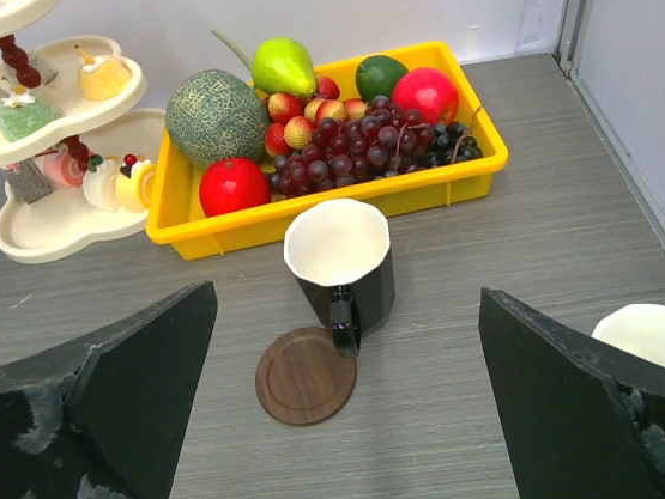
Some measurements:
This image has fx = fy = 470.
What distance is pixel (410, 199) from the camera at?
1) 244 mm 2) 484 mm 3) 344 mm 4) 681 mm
2
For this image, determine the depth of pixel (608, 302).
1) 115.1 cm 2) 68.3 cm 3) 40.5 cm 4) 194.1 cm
3
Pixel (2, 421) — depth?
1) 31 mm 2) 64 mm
2
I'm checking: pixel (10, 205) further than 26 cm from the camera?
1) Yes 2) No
1
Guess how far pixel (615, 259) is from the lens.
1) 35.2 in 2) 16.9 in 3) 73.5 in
2
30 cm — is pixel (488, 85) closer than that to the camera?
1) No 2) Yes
1
